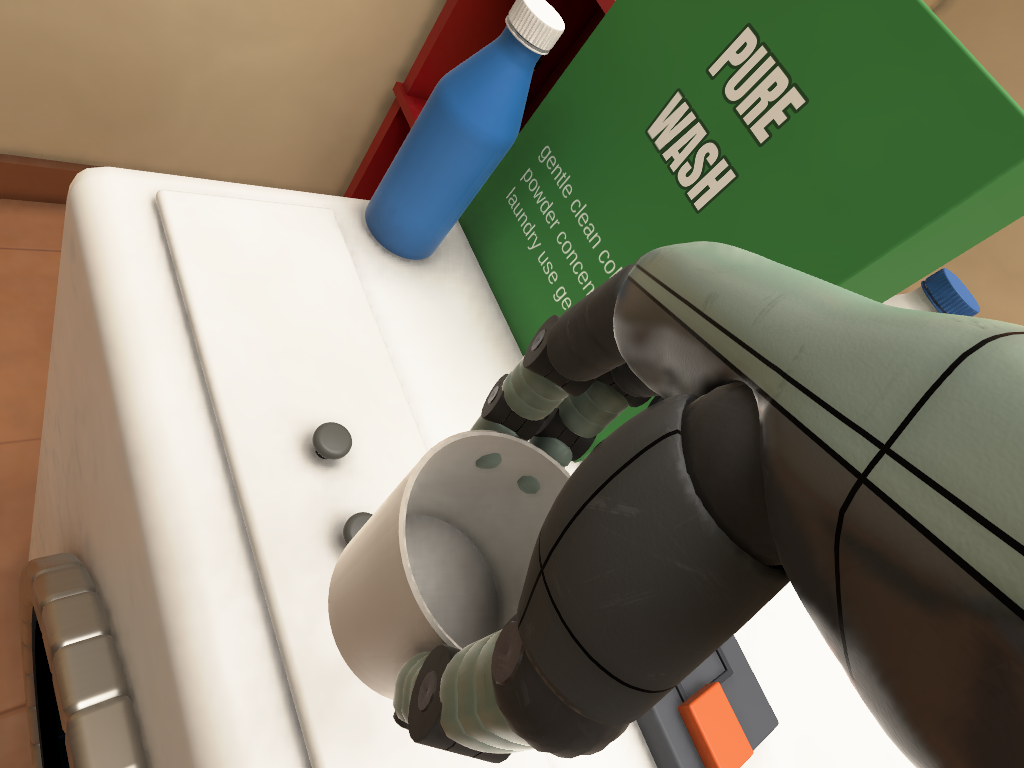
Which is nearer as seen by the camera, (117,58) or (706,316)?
(706,316)

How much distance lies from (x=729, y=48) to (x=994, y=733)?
430 mm

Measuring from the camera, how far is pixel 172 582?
322 mm

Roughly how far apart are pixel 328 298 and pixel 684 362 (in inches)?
15.10

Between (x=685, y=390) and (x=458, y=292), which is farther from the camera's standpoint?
(x=458, y=292)

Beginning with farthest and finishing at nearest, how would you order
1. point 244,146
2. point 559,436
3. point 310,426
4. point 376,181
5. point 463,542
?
point 376,181 > point 244,146 > point 310,426 > point 463,542 > point 559,436

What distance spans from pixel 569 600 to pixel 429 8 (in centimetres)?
145.4

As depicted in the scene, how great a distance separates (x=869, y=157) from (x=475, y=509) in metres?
0.292

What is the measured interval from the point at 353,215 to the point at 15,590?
0.887m

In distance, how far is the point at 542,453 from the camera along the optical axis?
0.724ft

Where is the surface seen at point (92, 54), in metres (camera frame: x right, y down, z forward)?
(-0.748, -0.588, 1.102)

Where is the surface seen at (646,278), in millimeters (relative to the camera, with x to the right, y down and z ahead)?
(30, -23, 137)

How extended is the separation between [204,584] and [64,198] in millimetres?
1356

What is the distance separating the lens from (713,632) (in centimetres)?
9.4

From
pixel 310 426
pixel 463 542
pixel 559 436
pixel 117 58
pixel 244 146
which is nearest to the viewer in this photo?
pixel 559 436

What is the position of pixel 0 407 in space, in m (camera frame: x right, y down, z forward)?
(-0.881, 0.040, 1.064)

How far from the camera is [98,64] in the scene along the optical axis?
1.121 m

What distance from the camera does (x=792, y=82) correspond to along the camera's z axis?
0.369m

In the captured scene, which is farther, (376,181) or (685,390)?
(376,181)

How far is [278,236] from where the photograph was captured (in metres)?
0.455

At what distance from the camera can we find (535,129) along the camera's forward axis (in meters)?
0.524

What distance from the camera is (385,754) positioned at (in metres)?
0.318

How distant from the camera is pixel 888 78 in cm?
33.3
